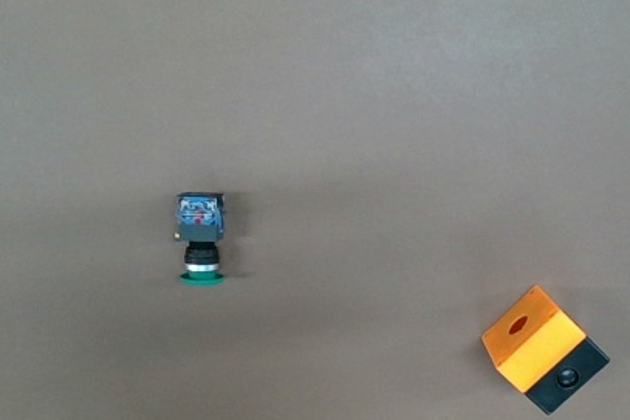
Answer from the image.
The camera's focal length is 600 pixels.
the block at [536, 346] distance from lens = 0.488 m
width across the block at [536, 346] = 0.093 m
